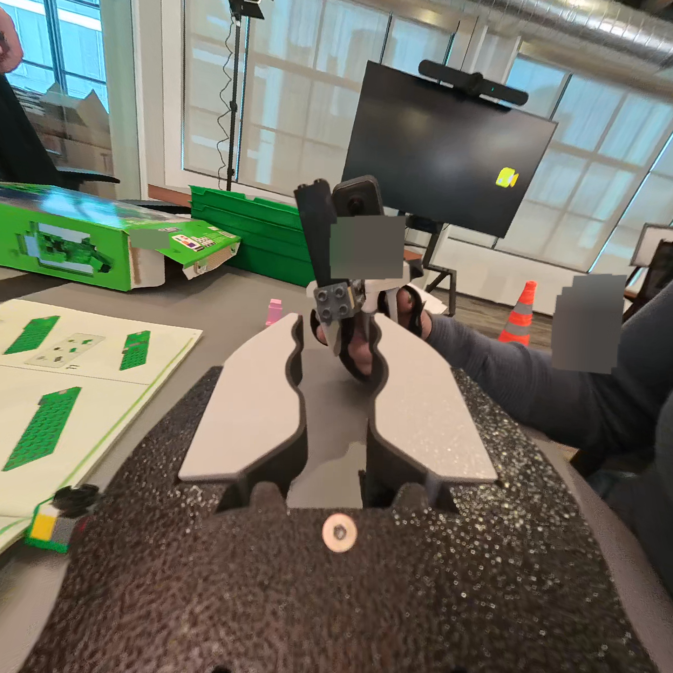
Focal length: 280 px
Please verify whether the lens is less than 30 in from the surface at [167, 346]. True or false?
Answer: True
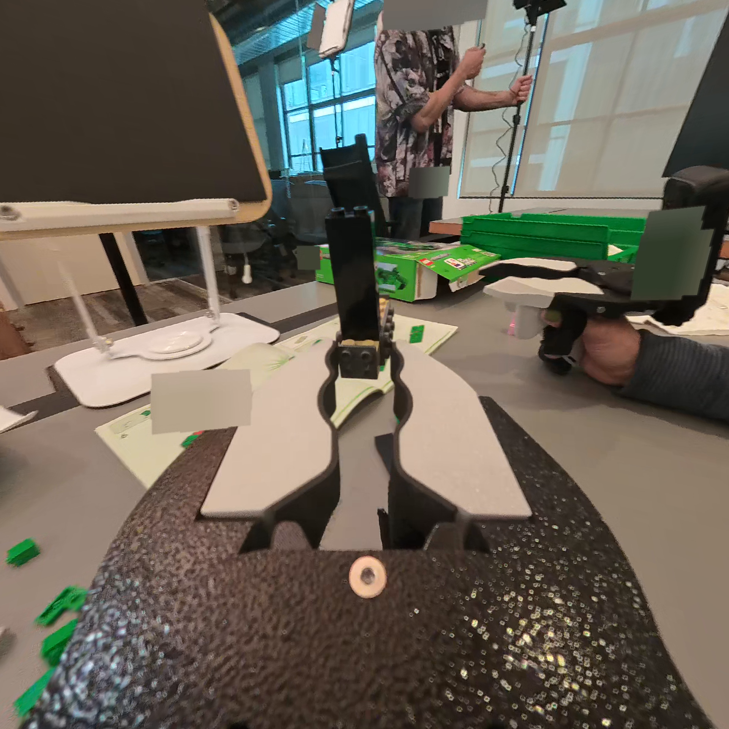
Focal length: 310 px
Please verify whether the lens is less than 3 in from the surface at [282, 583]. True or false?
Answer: True
